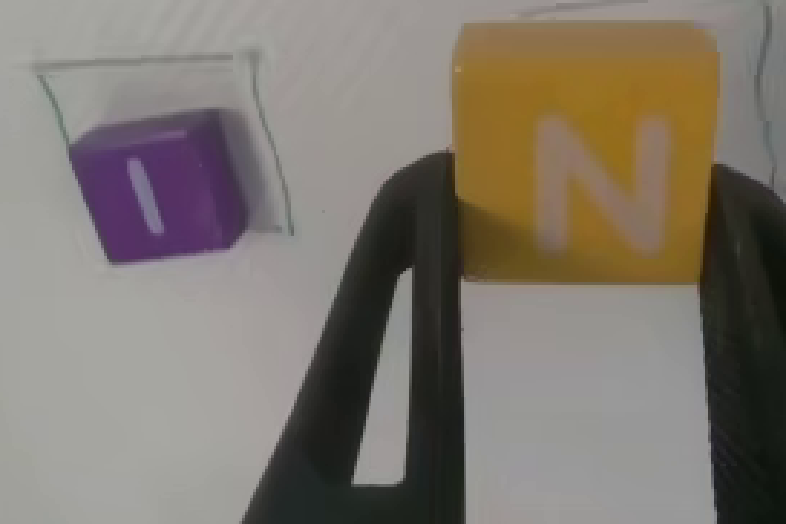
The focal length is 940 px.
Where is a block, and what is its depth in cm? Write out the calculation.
Position in the image: (583, 96)
Edges: (585, 21), (585, 280)
Size in the image = 280 − 21 = 259 px
True size ≈ 3.2 cm
Distance from the camera = focal length × true size / size in the image = 940 × 3.2 / 259 = 11.6 cm
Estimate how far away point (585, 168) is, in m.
0.11
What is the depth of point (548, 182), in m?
0.11
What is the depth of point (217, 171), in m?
0.21
